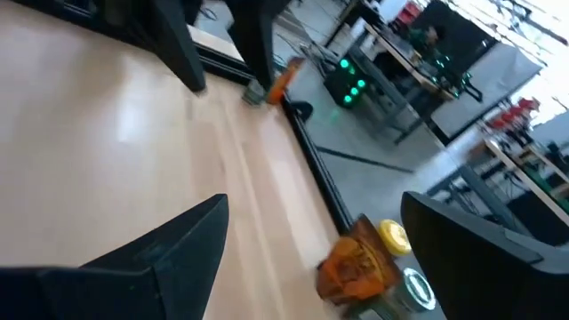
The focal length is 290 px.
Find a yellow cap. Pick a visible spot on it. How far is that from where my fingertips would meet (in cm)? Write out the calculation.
Where the fingertips would meet: at (310, 208), depth ≈ 10.9 cm
Yellow cap: at (392, 231), depth ≈ 36.6 cm
Forward = object depth - fingertip depth = 36.6 - 10.9 = 25.7 cm
Right of the fingertips ≈ 12.9 cm
Down from the fingertips ≈ 7.4 cm
Distance = √(forward² + right² + down²) = √(25.7² + 12.9² + 7.4²) = 29.7 cm
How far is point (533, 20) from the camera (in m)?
3.362
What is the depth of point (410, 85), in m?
3.033
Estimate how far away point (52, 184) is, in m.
0.284
